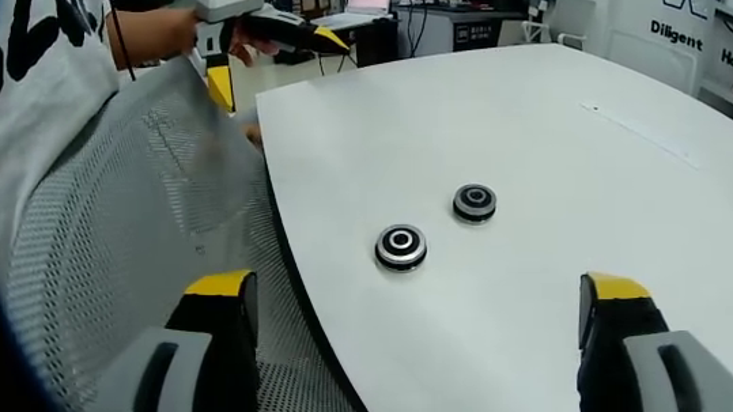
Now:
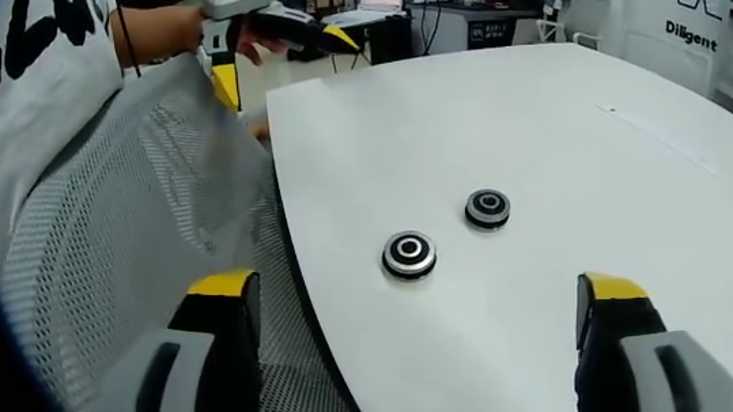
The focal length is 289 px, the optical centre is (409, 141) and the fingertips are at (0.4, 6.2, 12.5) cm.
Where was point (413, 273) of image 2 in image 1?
[404, 264]
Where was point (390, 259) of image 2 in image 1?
[383, 250]
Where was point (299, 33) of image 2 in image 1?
[291, 35]
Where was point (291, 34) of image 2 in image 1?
[283, 36]
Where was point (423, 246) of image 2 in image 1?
[414, 238]
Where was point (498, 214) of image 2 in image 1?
[484, 207]
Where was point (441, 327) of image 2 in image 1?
[433, 315]
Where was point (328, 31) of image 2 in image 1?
[319, 33]
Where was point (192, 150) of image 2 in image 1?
[185, 153]
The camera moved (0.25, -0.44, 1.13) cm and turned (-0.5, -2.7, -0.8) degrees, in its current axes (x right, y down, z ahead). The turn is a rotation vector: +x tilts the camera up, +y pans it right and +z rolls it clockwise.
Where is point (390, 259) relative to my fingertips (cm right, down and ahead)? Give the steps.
Same point in image 1: (383, 250)
Lens distortion: small
Without the rotation = (383, 250) rotated by (0.5, 2.7, 0.8) degrees = (395, 247)
Parallax in y = 247 − 259 = -12 px
Pixels from centre = 247 − 141 = 106 px
Depth = (focal length × move down − pixels from centre × move ahead) / parallax = (289 × (-0.44) − 106 × 1.13) / (-12) = (-127.16 − 119.78) / (-12) = -246.94 / (-12) = 20.6 cm
Right of the camera ≈ -1.4 cm
Down from the camera ≈ 8.9 cm
Offset = (right, down, depth) − fingertips = (-1.4, 8.9, 20.6) − (0.4, 6.2, 12.5) = (-1.8, 2.7, 8.1) cm
Would closing now pinch that exact spot? no
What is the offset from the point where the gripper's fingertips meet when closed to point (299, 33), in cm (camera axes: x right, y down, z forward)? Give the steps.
Same point in image 1: (291, 35)
Lens distortion: too large to triangulate
Estimated depth ≈ 27.4 cm
Right of the camera ≈ -11.5 cm
Down from the camera ≈ -11.5 cm
Offset = (right, down, depth) − fingertips = (-11.5, -11.5, 27.4) − (0.4, 6.2, 12.5) = (-11.9, -17.7, 14.9) cm
Would closing now pinch that exact spot? no
